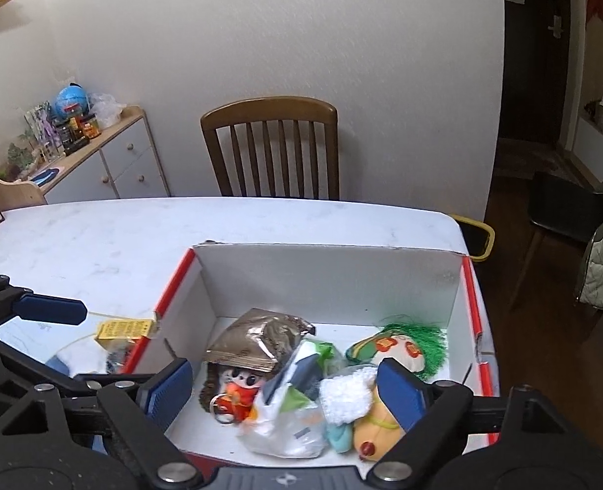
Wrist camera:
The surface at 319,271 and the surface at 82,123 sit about 117.4 centimetres from each other.
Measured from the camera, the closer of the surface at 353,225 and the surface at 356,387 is the surface at 356,387.
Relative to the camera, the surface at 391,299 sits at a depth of 36.6 centimetres.
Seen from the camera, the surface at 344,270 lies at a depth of 35.7 centimetres.
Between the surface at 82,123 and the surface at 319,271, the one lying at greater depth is the surface at 82,123.
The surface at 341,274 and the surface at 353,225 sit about 20.6 centimetres from each other.
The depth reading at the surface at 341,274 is 36.0 centimetres.
